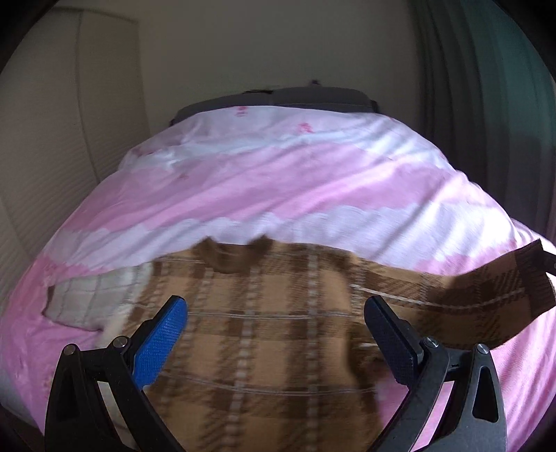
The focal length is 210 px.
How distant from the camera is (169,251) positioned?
355mm

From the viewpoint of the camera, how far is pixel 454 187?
0.367 meters

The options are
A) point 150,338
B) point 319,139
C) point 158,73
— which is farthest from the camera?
point 158,73

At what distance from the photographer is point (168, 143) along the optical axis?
2.385 feet

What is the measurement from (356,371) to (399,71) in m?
2.499

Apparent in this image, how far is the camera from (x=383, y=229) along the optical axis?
31.7 centimetres

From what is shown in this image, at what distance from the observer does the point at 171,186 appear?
0.544 m

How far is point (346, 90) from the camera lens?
1531 mm

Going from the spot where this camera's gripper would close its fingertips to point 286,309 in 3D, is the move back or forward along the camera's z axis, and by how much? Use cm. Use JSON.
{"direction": "forward", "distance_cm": 12.9}

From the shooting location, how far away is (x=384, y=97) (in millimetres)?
1617

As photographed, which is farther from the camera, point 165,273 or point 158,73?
point 158,73

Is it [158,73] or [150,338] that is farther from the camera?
[158,73]

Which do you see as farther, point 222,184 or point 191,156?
point 191,156

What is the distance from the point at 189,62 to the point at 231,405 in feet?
8.049

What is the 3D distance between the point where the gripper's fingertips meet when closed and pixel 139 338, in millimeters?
84

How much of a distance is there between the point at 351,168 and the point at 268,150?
0.220m

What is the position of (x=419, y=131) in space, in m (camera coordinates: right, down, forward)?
(1.558, -1.122, 1.710)

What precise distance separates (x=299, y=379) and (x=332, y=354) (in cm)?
4.5

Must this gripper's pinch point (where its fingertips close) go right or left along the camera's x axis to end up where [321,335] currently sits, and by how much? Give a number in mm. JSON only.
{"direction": "right", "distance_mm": 54}

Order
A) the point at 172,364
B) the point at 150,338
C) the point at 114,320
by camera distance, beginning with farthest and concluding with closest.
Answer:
the point at 114,320 > the point at 172,364 > the point at 150,338

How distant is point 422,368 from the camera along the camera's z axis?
53mm

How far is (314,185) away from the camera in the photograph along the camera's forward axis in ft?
1.437

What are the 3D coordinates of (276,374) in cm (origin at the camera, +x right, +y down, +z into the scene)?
(0.1, 15.2, 19.9)

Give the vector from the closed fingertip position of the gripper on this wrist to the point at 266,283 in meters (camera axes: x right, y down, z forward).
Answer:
(-0.012, 0.032, 0.165)

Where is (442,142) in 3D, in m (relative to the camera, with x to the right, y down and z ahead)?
(1.540, -0.860, 1.375)

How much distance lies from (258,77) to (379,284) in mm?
2091

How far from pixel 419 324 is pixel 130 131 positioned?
2.411 metres
